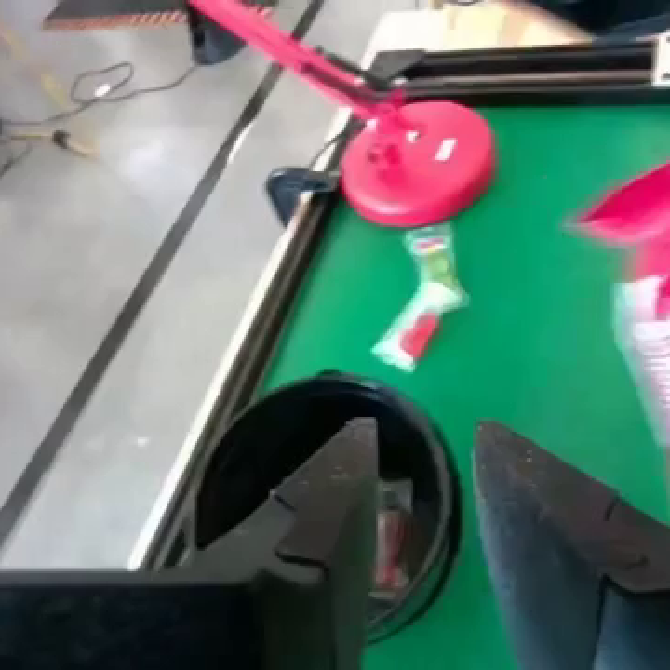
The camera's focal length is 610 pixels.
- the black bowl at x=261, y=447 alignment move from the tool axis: 0.082 meters left, 0.137 meters down
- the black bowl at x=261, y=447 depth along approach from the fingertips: 0.237 meters
